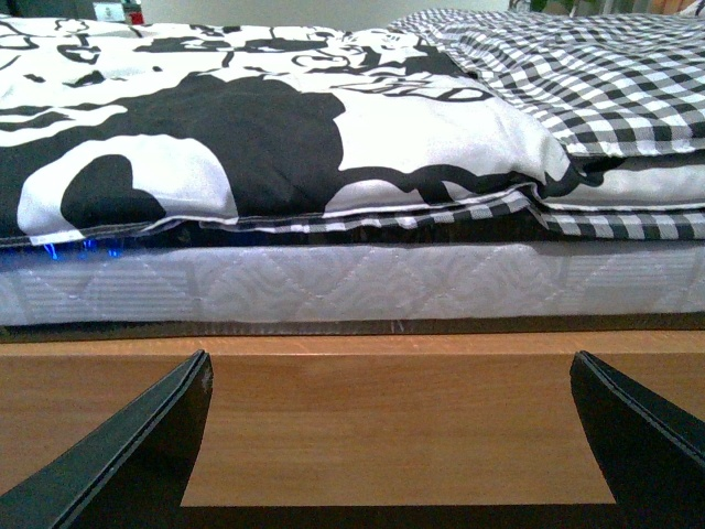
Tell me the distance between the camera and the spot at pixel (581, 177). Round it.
24 cm, roughly.
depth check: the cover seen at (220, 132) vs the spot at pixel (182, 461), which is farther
The cover seen at (220, 132) is further.
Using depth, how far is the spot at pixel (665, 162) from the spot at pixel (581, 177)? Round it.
About 5 cm, straight-line.
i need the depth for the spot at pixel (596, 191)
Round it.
The depth is 24 cm.
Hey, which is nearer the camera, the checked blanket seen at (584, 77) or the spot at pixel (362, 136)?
The spot at pixel (362, 136), by the look of it.
